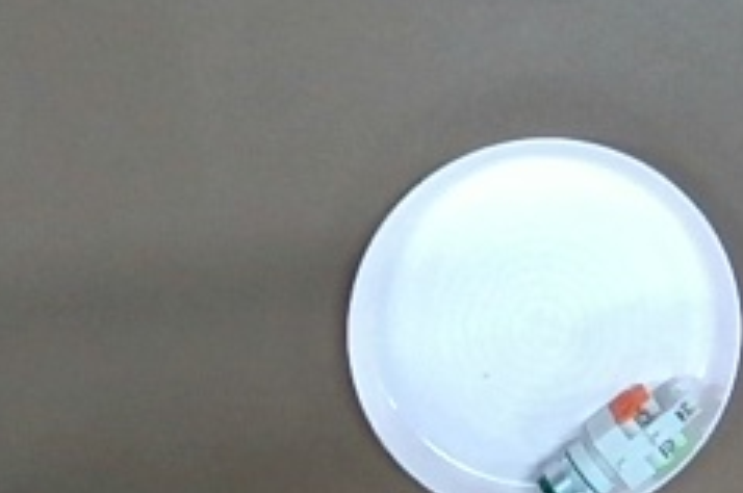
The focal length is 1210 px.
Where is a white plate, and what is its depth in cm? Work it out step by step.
Pixel: (541, 276)
Endpoints: (408, 471), (682, 197)
Size in pixels = sqrt((682 - 408)**2 + (471 - 197)**2) = 387 px
Physical size ~ 18.3 cm
Depth = focal length * physical size / size in pixels = 1210 * 18.3 / 387 = 57.2 cm
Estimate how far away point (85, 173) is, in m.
0.575
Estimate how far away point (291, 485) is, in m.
0.600
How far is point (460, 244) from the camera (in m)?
0.572
